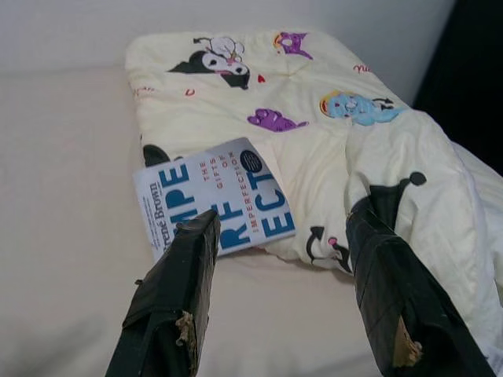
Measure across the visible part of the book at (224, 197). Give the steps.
Physical size ≈ 18.8 cm
Endpoints: (144, 221), (277, 183)
Size in pixels = √((277 - 144)² + (221 - 183)²) = 138 px
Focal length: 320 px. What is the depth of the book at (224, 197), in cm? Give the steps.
Distance from the camera = focal length · physical size / size in pixels = 320 · 18.8 / 138 = 43.6 cm
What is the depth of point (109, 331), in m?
0.372
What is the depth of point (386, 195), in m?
0.369
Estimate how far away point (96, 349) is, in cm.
35.8
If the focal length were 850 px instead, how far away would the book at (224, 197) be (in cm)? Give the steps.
Distance from the camera = focal length · physical size / size in pixels = 850 · 18.8 / 138 = 115.8 cm
